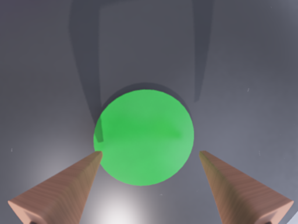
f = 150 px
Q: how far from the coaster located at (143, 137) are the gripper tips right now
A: My estimate: 19 mm.
